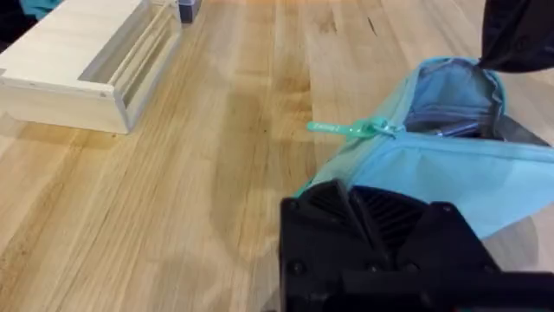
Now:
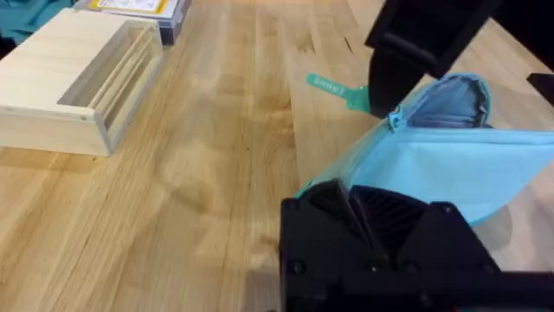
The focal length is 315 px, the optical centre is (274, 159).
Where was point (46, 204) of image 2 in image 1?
[67, 179]
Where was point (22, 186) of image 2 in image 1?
[45, 160]
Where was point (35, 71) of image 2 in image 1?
[57, 46]
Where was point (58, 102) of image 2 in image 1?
[78, 78]
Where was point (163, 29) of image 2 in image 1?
[182, 6]
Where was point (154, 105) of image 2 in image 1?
[172, 83]
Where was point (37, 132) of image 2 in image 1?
[59, 107]
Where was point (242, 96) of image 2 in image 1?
[261, 77]
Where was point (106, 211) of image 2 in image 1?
[124, 187]
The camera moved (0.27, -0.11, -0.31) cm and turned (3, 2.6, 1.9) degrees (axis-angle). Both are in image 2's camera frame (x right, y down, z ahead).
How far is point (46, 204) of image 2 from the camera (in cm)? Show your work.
Match in image 1: (67, 179)
Lens distortion: small
Corrected for the turn = (67, 179) rotated by (-3, -2.6, -1.9) degrees = (46, 204)
Disparity in x = 46 − 46 = 0 px, too small to triangulate
Estimated depth ≈ 25.9 cm
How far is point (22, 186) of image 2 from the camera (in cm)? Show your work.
Match in image 1: (45, 160)
Lens distortion: small
Corrected for the turn = (45, 160) rotated by (-3, -2.6, -1.9) degrees = (22, 185)
Disparity in y = 185 − 186 = -1 px, too small to triangulate
Estimated depth ≈ 26.8 cm
